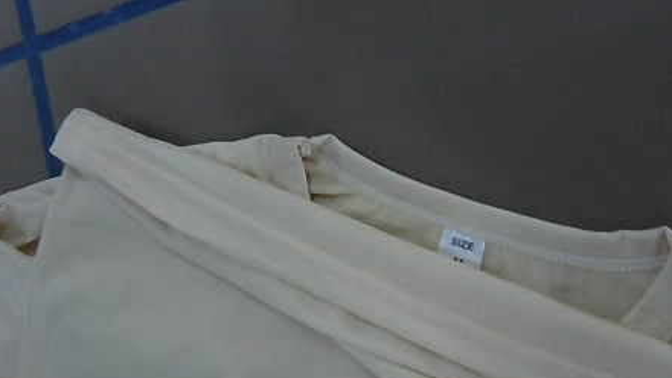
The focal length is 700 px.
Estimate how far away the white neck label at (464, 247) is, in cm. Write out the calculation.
Actual span ~ 2.0 cm
Edge pixels: (439, 240), (483, 253)
Span in pixels = sqrt((483 - 439)**2 + (253 - 240)**2) = 46 px
Distance from the camera = focal length * actual span / span in pixels = 700 * 2.0 / 46 = 30.4 cm
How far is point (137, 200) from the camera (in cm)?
35.3
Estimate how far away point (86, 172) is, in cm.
35.9
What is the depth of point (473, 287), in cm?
30.2
